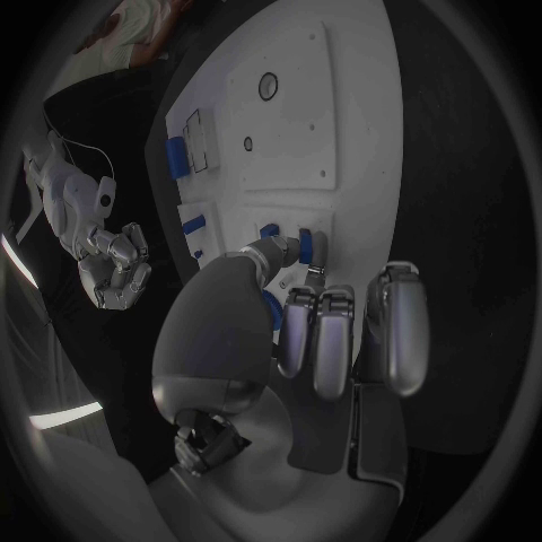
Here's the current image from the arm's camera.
Please report the distance between the lens and pixel 223,229. In cm, please. Just the number.
Answer:
23.9
How far is pixel 370,146 from me, looking through this camera? In cm, please. Just the number.
Answer:
8.4
I want to know how far pixel 395,155 is from the camera. In cm, please. Just the number.
Answer:
7.6
What distance separates pixel 306,217 from the camera? In cm, please. Just the number.
Answer:
13.4
Pixel 291,108 closer than pixel 353,276? Return a boolean.
Answer:
true
Pixel 370,146 to pixel 291,108, how far? In cm, please. Just the number.
Answer:
6.7
distance from pixel 395,155 to pixel 306,217? In cm, please. Just the number.
Answer:
8.7
Work out how far pixel 255,104 is from the camera's viewpoint. In cm, please. Just the number.
Answer:
11.1
